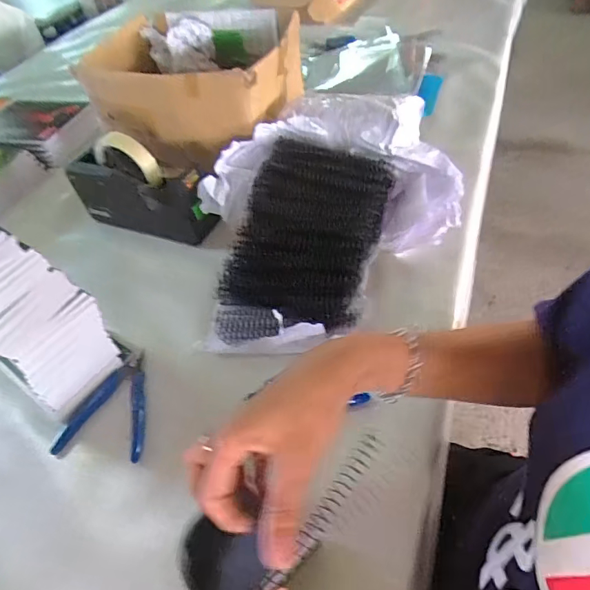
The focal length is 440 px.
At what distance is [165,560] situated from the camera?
1.140ft

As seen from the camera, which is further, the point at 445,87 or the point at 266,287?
the point at 445,87

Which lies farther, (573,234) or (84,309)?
(573,234)

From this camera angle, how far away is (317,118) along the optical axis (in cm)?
55.0

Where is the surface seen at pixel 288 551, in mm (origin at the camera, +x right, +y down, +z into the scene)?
(-4, 146, 248)

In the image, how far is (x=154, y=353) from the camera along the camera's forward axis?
479 millimetres

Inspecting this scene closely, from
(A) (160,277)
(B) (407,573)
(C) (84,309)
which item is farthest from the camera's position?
(A) (160,277)

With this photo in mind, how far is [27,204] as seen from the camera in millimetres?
692

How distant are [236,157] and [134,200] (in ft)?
0.477

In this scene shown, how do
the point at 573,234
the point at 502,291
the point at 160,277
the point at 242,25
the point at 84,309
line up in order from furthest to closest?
the point at 573,234, the point at 502,291, the point at 242,25, the point at 160,277, the point at 84,309

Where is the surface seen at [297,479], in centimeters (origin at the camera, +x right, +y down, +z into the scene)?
(0.2, 12.3, 29.1)

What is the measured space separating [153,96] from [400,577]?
60.9 centimetres

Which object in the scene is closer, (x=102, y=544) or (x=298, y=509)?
(x=298, y=509)

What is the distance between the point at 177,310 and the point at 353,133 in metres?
0.312

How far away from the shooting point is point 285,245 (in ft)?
1.681

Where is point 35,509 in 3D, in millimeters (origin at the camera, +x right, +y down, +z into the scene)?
(-228, 189, 383)

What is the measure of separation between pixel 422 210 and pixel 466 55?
1.781 ft

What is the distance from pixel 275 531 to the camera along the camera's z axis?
0.254 m

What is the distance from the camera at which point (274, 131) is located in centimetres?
57.2

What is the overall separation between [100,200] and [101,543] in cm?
42.4

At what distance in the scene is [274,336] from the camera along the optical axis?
460mm

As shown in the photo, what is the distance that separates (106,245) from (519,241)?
1.420 meters

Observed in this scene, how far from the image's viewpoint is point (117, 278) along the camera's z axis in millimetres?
565
